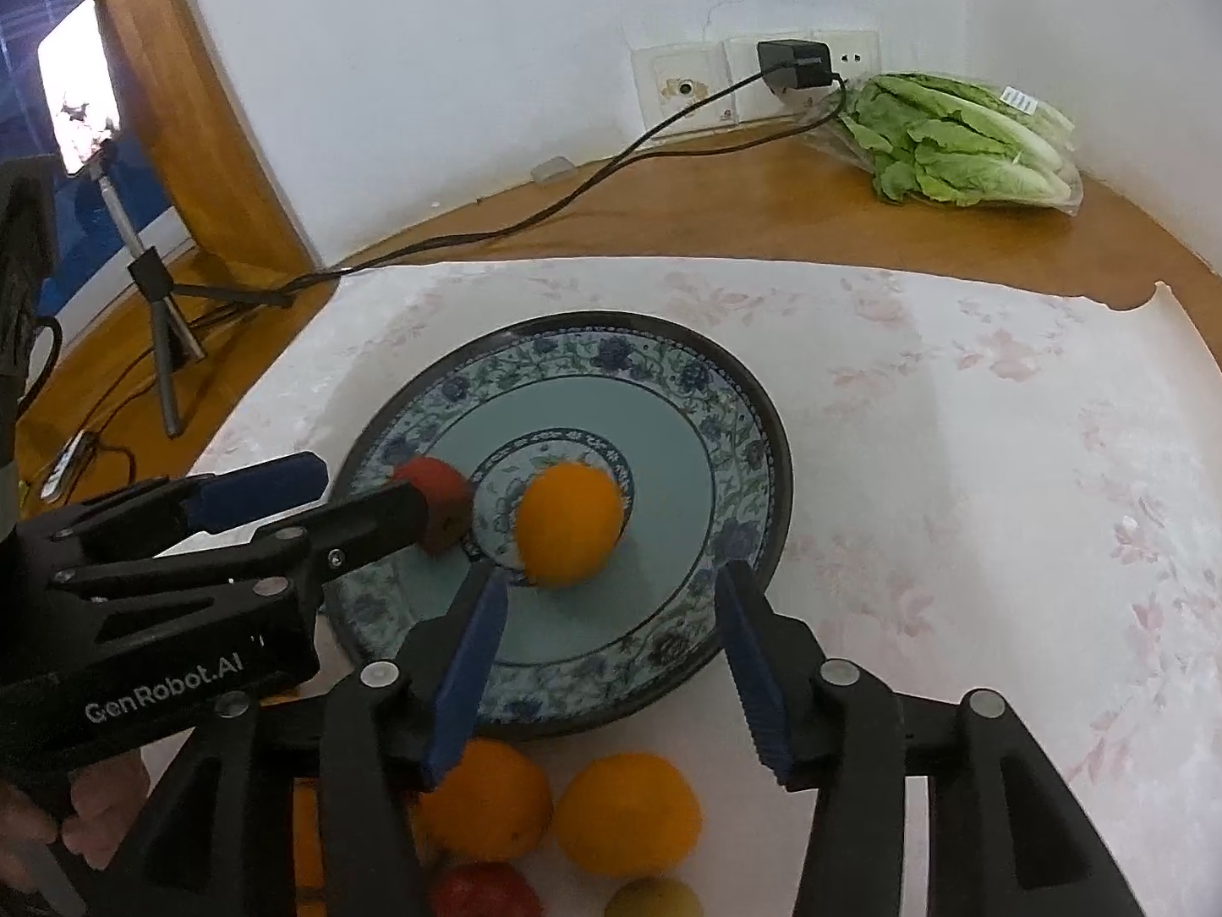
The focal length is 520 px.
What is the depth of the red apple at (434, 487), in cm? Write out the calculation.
Actual size ≈ 3.3 cm
Endpoints: (421, 457), (458, 543)
Size in pixels = √((458 - 421)² + (543 - 457)²) = 94 px
Depth = focal length · actual size / size in pixels = 520 · 3.3 / 94 = 18.3 cm
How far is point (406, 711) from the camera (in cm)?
6.9
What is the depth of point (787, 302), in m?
0.238
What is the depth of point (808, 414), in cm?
19.1
